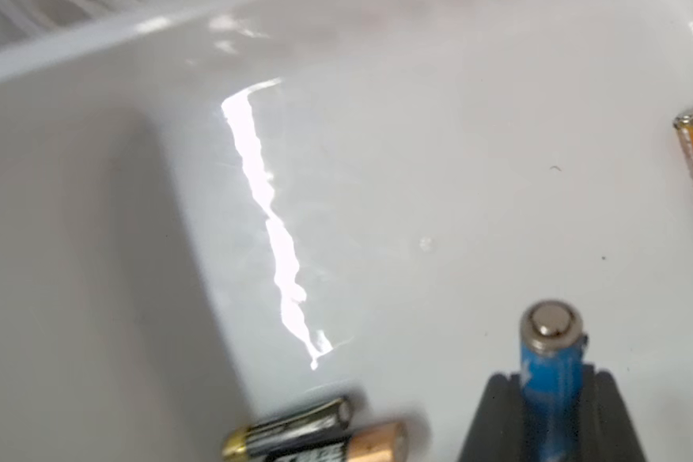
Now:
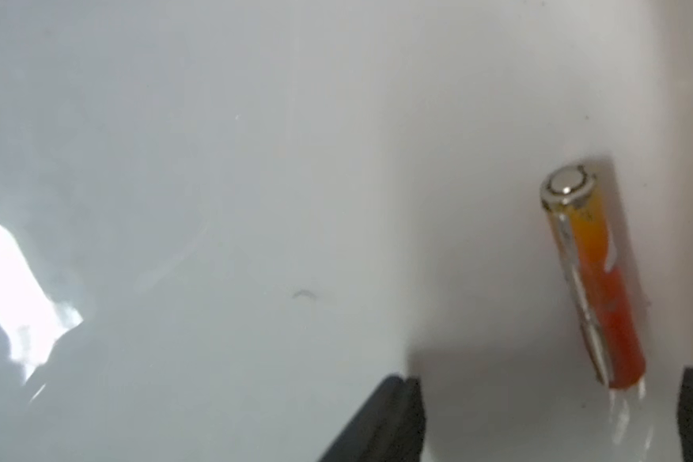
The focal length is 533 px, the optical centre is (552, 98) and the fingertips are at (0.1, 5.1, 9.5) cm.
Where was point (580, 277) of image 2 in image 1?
out of view
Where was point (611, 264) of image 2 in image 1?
out of view
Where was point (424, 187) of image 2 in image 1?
[614, 118]
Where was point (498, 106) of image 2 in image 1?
[651, 76]
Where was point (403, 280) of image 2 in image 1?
[603, 168]
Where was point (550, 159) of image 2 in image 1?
[681, 105]
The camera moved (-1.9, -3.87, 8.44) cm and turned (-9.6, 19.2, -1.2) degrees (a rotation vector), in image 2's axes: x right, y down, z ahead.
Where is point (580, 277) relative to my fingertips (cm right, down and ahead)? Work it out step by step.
Match in image 1: out of view, so can't triangulate
Depth by eye ≈ 9.9 cm
Right of the camera ≈ 0.5 cm
Down from the camera ≈ 3.1 cm
Offset = (right, down, depth) − fingertips = (0.5, 3.1, 9.9) − (0.1, 5.1, 9.5) = (0.4, -2.0, 0.4) cm
Is that point where the fingertips would close? maybe
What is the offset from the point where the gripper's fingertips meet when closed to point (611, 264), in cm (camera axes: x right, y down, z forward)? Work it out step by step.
Match in image 1: out of view, so can't triangulate
Depth by eye ≈ 9.9 cm
Right of the camera ≈ 1.1 cm
Down from the camera ≈ 2.9 cm
Offset = (right, down, depth) − fingertips = (1.1, 2.9, 9.9) − (0.1, 5.1, 9.5) = (1.0, -2.2, 0.4) cm
Is that point where the fingertips would close? maybe
